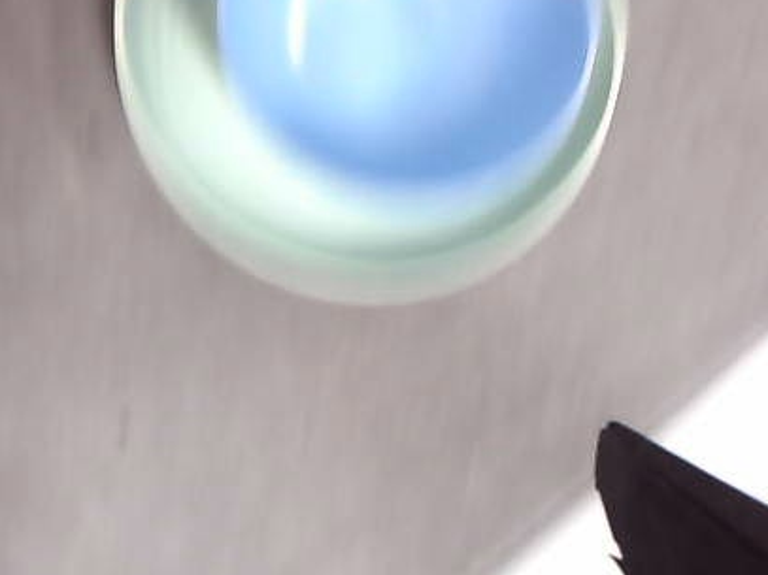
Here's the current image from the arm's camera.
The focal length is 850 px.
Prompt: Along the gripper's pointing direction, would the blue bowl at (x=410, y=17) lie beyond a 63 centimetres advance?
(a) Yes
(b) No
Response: b

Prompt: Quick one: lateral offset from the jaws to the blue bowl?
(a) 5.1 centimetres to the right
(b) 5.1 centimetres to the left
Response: a

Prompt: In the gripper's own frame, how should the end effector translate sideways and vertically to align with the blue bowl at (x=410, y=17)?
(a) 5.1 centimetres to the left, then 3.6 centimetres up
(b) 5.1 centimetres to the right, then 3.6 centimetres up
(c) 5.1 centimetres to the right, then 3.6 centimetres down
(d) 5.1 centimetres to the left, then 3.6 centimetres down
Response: b

